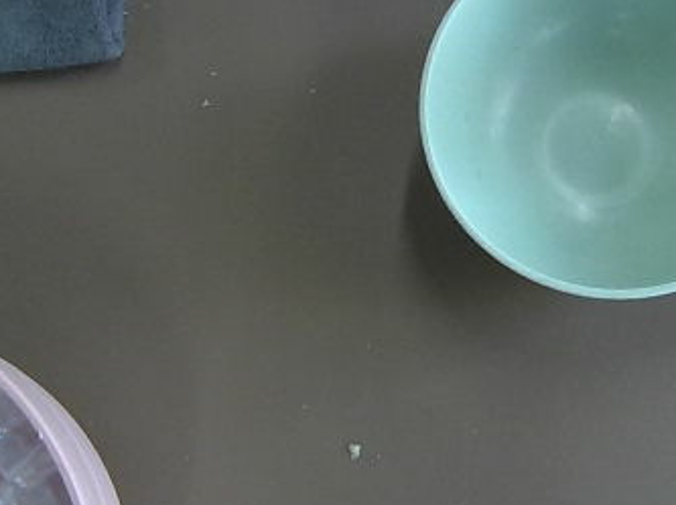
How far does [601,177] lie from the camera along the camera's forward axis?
35.8 centimetres

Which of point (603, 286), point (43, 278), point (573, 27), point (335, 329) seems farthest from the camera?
point (43, 278)

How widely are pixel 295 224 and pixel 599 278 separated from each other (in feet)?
0.429

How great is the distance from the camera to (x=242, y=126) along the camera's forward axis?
399 mm

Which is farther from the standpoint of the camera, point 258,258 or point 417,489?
point 258,258

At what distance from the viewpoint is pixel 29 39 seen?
407mm

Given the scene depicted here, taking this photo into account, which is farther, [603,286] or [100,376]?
[100,376]

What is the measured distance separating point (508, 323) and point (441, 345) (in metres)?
0.028

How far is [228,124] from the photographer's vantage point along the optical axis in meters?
0.400

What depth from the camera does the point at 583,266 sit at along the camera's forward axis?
0.329 m

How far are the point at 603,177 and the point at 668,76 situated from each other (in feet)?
0.151

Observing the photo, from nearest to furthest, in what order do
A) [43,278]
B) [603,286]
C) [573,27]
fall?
[603,286], [573,27], [43,278]

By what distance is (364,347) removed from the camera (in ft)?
1.239

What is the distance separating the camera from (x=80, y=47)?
403 millimetres

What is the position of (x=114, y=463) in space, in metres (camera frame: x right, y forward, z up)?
(-0.089, 0.391, -0.085)

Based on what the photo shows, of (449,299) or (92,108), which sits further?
(92,108)

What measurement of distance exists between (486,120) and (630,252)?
7.4 cm

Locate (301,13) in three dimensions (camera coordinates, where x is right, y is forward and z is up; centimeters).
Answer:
(-1.5, 40.1, 10.2)

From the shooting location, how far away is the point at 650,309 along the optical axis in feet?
1.176

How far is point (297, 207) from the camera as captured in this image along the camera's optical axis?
390mm

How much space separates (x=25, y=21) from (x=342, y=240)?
16.6 cm

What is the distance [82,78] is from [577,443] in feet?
0.847

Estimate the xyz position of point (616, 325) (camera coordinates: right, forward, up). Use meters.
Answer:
(0.109, 0.360, -0.029)
